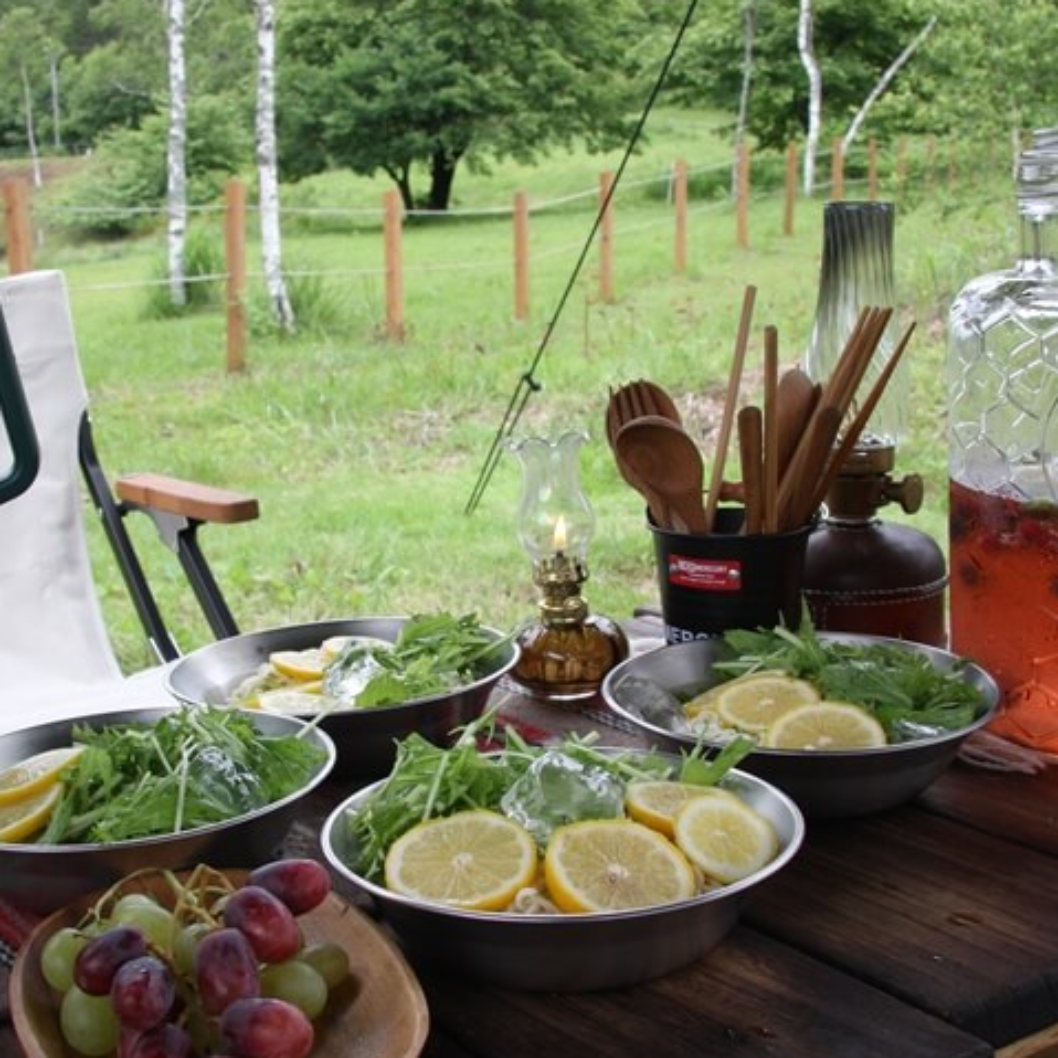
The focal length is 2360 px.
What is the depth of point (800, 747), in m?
1.03
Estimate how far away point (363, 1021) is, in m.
0.84
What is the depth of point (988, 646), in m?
1.13
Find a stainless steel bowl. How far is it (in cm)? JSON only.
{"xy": [564, 935], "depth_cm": 86.2}
